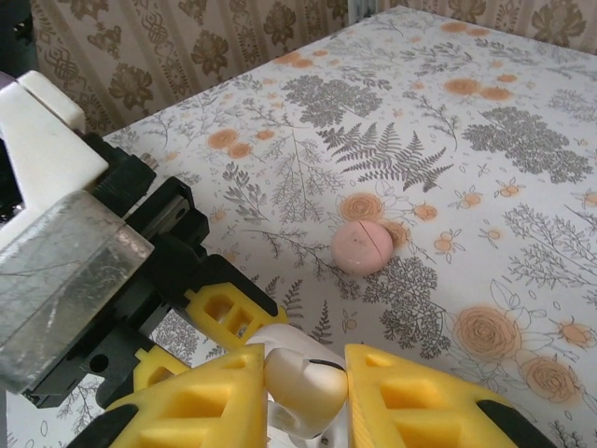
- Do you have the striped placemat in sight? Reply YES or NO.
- NO.
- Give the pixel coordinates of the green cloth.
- I'd need a view that shows the green cloth, and this one doesn't.
- Where in the image can you see a pink disc?
- (x=364, y=246)
- If I drew a straight line from pixel (x=65, y=249) to pixel (x=118, y=127), how long would it be, in inches?
- 23.5in.
